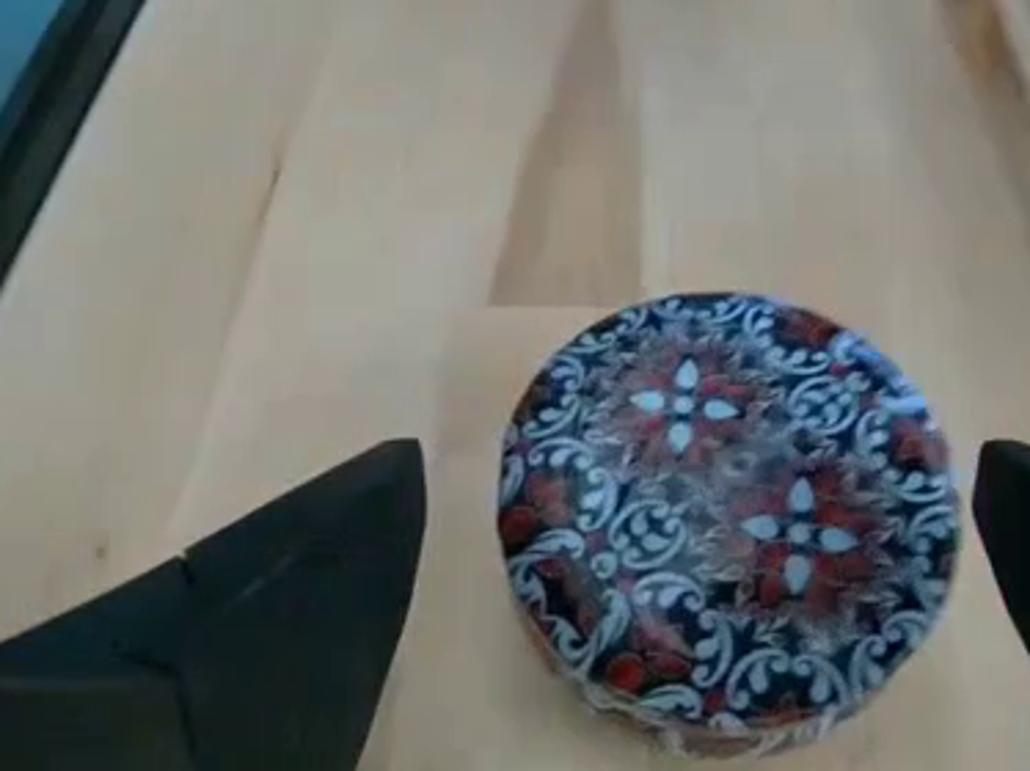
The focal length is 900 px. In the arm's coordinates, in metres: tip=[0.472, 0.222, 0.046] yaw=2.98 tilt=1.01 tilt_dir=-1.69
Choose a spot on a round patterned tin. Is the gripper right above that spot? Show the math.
Round patterned tin: pixel (720, 508)
Where the gripper would land: (722, 482)
Gap right in the picture ≈ 0.000 m
Gap up in the picture ≈ -0.004 m
Picture right, in the arm's axes = (cos(yaw), sin(yaw)) = (cos(2.98), sin(2.98)) = (-0.987, 0.161)
Picture up, in the arm's axes = (-sin(yaw), cos(yaw)) = (-0.161, -0.987)
Move = gap right × picture right + gap up × picture up = 0.000 × (-0.987, 0.161) + (-0.004) × (-0.161, -0.987) = (0.001, 0.004) m
Target = tip + move = (0.472, 0.222) + (0.001, 0.004) = (0.473, 0.226) m
Distance to move = √(0.001² + 0.004²) = 0.004 m
Lined up (within 0.02 m)? 0.004 < 0.02, so yes
